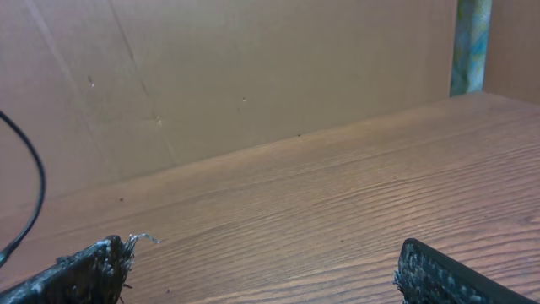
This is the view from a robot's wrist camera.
> Between the surface at [402, 63] and the surface at [474, 174], which is at greater depth? Answer in a sentence.
For the surface at [402, 63] versus the surface at [474, 174], the deeper object is the surface at [402, 63].
> At what distance from the camera does the surface at [477, 21] appear? Tell me briefly.
The depth of the surface at [477, 21] is 57.5cm.
> Find the distance between the surface at [215, 67] and the camera. Tell me briefly.
The surface at [215, 67] sits 57.0cm from the camera.
> Which has the larger distance to the camera, the surface at [305, 268] or the surface at [218, 103]? Answer in a sentence.
Measured from the camera, the farther of the surface at [305, 268] and the surface at [218, 103] is the surface at [218, 103].
